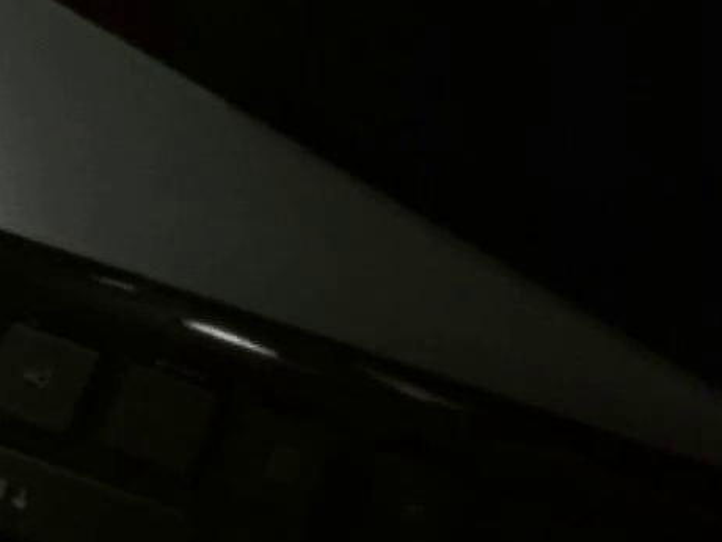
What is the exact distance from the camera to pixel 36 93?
0.24 metres

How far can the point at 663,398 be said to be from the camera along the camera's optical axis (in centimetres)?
20.9

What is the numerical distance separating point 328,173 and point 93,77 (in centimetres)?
5.2

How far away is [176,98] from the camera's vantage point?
0.24 meters

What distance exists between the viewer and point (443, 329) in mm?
218

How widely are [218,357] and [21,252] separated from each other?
44mm

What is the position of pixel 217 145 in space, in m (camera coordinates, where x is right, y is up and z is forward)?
(-0.028, 0.024, 0.233)

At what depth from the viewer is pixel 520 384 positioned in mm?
214

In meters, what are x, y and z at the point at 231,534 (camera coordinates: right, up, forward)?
(-0.023, -0.046, 0.202)

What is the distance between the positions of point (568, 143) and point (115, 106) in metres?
0.09

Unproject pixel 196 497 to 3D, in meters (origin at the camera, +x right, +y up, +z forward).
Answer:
(-0.029, -0.040, 0.205)

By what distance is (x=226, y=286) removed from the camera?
22.7 centimetres

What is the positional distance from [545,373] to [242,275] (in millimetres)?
62

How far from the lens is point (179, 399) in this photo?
8.22 inches

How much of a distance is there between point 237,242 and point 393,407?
0.05 m

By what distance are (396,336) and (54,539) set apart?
7.2cm

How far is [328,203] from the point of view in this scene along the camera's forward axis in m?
0.23

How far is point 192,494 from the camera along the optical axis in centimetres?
20.5
